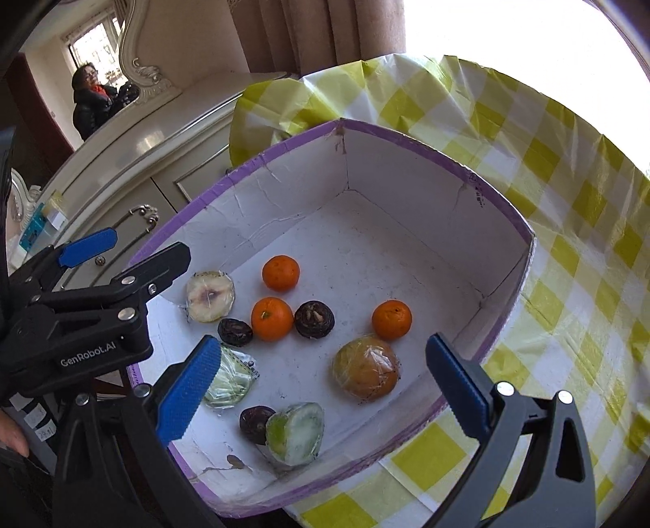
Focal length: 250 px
### what is distance of pixel x=380, y=464 to the camera
Roughly is fine.
18 cm.

### camera to the larger wrapped orange-brown fruit @ x=365, y=368 distance pls
Roughly is fine.
20 cm.

### Depth of pixel x=423, y=353 from the viewer? Roughly is fine.
23 cm.

### From the camera, how far is pixel x=283, y=340? Roughly is fine.
26 cm.

### How much more distant than pixel x=341, y=302 is pixel x=115, y=219? Roughly is fine.
12 cm.

### What's the z-distance of pixel x=406, y=455 from the camera? Roughly is fine.
18 cm.

### I'd like the distance from the camera to pixel x=528, y=267. Roughly is fine.
13 cm.

